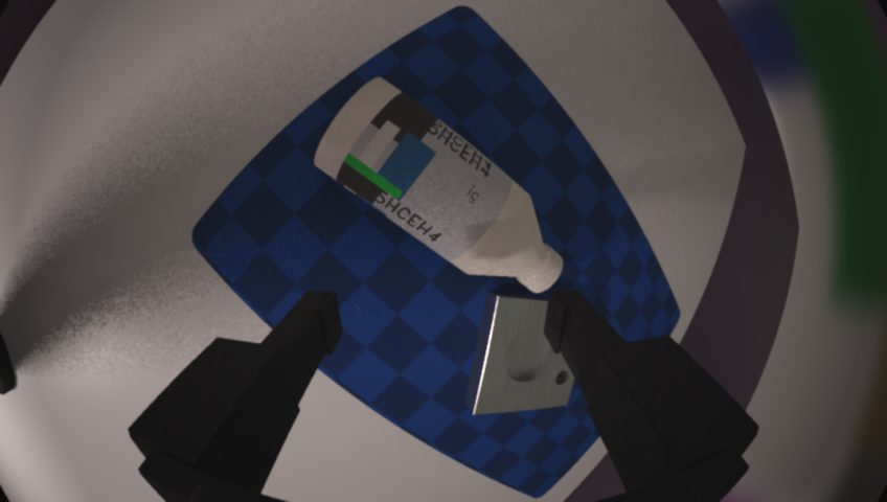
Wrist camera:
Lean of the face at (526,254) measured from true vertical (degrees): 58
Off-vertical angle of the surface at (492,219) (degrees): 82
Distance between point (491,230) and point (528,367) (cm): 12.8
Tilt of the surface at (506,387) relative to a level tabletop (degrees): 0
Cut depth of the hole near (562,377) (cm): 1.0
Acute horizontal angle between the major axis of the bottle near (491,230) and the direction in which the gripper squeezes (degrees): 36
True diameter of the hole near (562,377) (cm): 1.3
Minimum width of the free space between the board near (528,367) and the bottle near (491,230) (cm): 1.0
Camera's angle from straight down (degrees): 17
